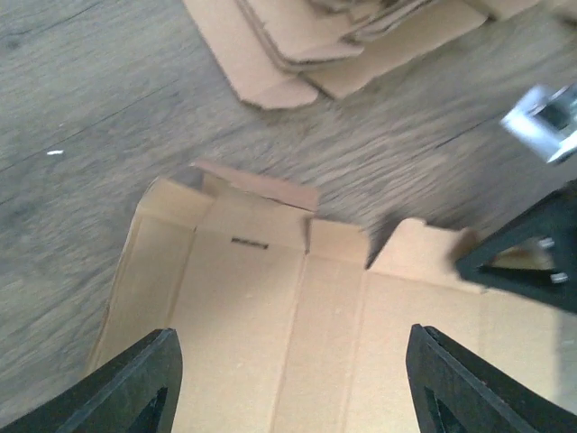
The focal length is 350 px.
The depth of the spot at pixel (95, 189) is 31 centimeters.
In camera coordinates, the spot at pixel (487, 17) has a depth of 33 centimeters.
The camera sees the spot at pixel (305, 394) at a depth of 26 centimeters.
The offset in depth of the spot at pixel (113, 34) relative to the spot at pixel (357, 232) is 7 centimeters.
In camera coordinates, the spot at pixel (148, 161) has a depth of 32 centimeters.
The distance between the lens and the spot at pixel (297, 391) is 26 centimeters.
